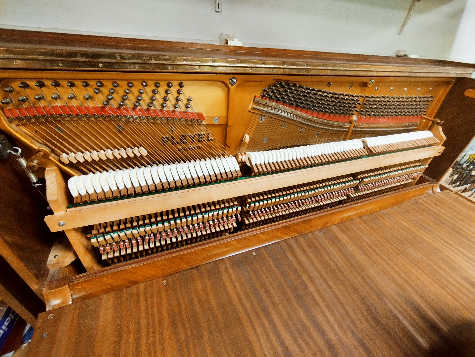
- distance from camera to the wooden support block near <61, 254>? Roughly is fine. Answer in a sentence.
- From where the picture was taken, the wooden support block near <61, 254> is about 30 inches away.
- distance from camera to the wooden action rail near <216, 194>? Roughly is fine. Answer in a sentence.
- From where the picture was taken, the wooden action rail near <216, 194> is about 30 inches away.
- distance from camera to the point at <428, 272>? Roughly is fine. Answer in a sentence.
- From where the picture was taken, the point at <428, 272> is about 34 inches away.
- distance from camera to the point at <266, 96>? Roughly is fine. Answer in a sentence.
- From where the picture was taken, the point at <266, 96> is about 32 inches away.
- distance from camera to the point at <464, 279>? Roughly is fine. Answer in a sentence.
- From where the picture was taken, the point at <464, 279> is about 34 inches away.
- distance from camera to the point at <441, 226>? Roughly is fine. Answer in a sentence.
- From where the picture was taken, the point at <441, 226> is about 41 inches away.
